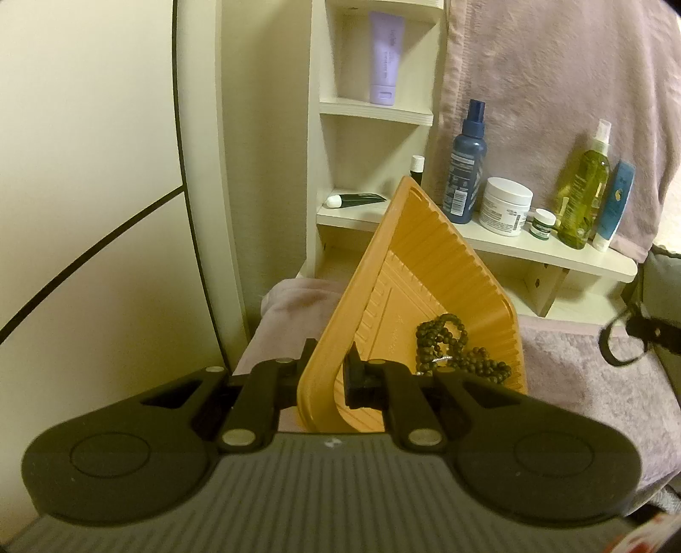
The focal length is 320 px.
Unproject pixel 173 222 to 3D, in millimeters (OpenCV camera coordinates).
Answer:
(-228, -72, 407)

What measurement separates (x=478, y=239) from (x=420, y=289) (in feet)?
0.343

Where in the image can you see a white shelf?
(531, 251)

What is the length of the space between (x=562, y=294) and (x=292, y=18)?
1.975 ft

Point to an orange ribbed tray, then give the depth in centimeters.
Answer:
(408,255), 32.6 centimeters

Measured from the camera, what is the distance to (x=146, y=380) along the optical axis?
40.2 centimetres

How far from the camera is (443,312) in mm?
352

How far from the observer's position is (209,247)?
1.579 feet

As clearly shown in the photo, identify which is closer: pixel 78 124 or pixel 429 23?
pixel 78 124

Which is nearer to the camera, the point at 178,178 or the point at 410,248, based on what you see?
the point at 410,248

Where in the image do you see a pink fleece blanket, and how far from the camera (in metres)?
[595, 383], 0.301 metres

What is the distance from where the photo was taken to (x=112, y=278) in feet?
1.036

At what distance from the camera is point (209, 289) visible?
1.744ft

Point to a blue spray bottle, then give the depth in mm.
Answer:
(463,170), 340 mm

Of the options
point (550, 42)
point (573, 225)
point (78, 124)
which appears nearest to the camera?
point (78, 124)

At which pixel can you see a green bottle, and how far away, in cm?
(582, 187), 31.9 cm

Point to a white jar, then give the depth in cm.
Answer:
[506, 206], 34.4 cm

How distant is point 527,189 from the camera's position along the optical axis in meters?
0.360

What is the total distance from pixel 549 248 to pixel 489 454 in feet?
1.331

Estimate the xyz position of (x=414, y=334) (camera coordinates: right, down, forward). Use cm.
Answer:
(7.9, 6.0, 29.9)

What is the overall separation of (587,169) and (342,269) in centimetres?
38.1

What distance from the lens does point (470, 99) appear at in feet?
0.990

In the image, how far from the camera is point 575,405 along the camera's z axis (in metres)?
0.278
